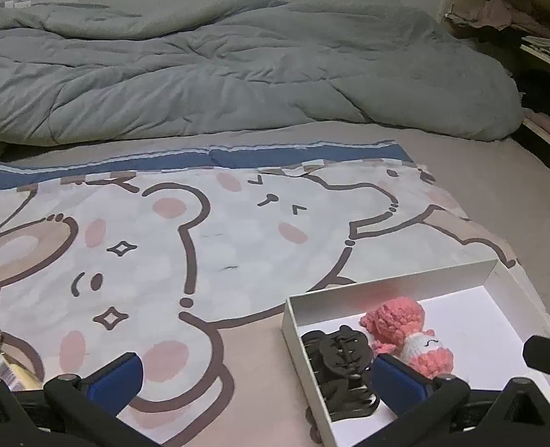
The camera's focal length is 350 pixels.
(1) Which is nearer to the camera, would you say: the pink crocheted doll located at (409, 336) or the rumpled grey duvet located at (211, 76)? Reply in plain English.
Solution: Out of the pink crocheted doll located at (409, 336) and the rumpled grey duvet located at (211, 76), closest to the camera is the pink crocheted doll.
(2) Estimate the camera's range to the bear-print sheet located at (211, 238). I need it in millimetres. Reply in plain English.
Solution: The depth of the bear-print sheet located at (211, 238) is 432 millimetres.
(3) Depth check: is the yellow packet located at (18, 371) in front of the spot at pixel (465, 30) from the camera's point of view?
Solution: Yes.
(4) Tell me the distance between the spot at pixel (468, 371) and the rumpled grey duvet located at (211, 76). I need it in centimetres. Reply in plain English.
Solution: A straight line from the spot at pixel (468, 371) to the rumpled grey duvet located at (211, 76) would be 70.2 centimetres long.
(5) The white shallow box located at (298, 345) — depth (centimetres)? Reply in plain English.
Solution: The distance between the lens and the white shallow box located at (298, 345) is 29.1 centimetres.
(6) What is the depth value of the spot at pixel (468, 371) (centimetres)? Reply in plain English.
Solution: Along the camera's viewing axis, the spot at pixel (468, 371) is 32.0 centimetres out.
